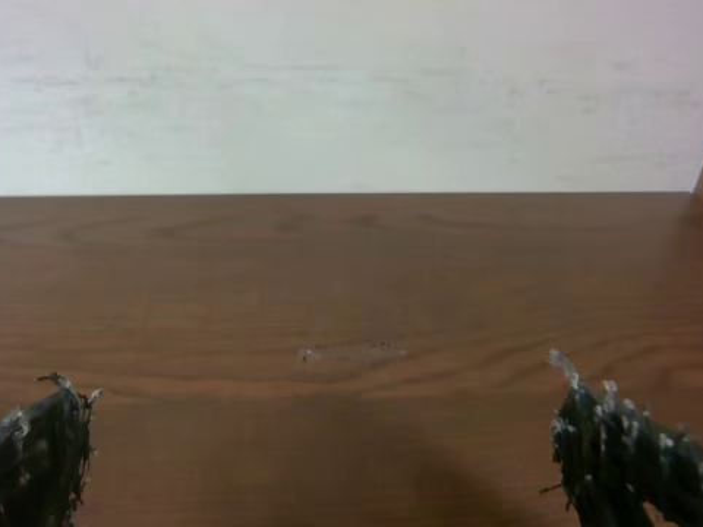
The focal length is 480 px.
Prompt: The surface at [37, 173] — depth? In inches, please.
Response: 21.8 in

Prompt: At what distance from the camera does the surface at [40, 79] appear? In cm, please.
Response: 50.5 cm

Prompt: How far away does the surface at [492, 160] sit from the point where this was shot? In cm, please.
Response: 62.1 cm

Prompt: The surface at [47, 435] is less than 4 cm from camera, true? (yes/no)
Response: No

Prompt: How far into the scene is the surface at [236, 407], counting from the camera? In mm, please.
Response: 309 mm

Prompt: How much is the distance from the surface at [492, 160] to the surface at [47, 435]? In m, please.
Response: 0.612 m

